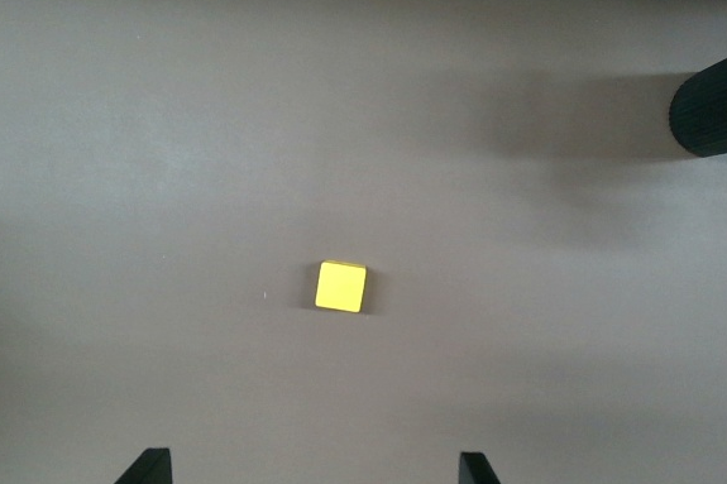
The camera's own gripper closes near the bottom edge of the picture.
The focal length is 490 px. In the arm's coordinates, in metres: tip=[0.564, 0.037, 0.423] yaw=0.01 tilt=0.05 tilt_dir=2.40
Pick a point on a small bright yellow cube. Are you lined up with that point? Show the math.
Small bright yellow cube: pixel (342, 281)
Where the gripper would land: (352, 312)
Error right in the image: about -0.012 m
Error up in the image: about 0.035 m
Image right, in the arm's axes = (cos(yaw), sin(yaw)) = (cos(0.01), sin(0.01)) = (1.000, 0.010)
Image up, in the arm's axes = (-sin(yaw), cos(yaw)) = (-0.010, 1.000)
Move = error right * image right + error up * image up = -0.012 * (1.000, 0.010) + 0.035 * (-0.010, 1.000) = (-0.012, 0.035) m
Target = tip + move = (0.564, 0.037) + (-0.012, 0.035) = (0.552, 0.072) m
Distance to move = sqrt((-0.012)^2 + 0.035^2) = 0.037 m
Lined up (within 0.02 m)? 0.037 >= 0.02, so no
